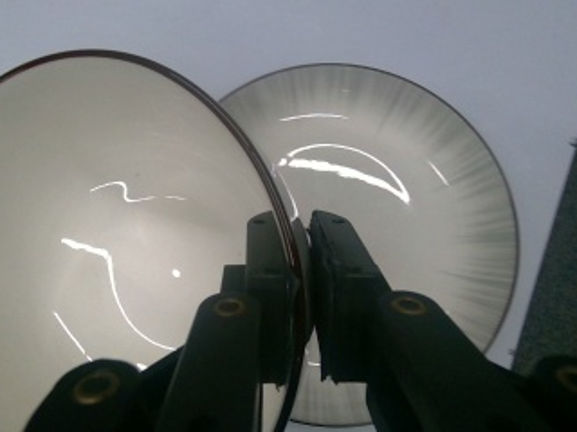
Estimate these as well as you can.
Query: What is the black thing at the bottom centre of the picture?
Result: A two-fingered gripper
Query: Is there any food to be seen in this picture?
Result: No, there is no food in view.
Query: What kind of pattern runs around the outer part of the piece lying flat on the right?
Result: Grey radiating streaks
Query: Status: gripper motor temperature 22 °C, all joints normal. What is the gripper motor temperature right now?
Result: 22 °C
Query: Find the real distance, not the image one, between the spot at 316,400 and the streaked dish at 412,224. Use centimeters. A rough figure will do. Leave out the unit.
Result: 11
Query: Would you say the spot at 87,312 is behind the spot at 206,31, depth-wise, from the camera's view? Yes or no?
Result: no
